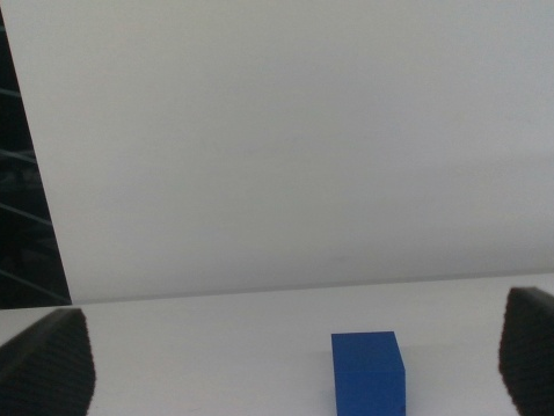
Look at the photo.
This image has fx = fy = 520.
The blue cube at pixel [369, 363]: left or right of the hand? Right, no doubt.
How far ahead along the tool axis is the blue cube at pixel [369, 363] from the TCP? Roughly 20.8 centimeters.
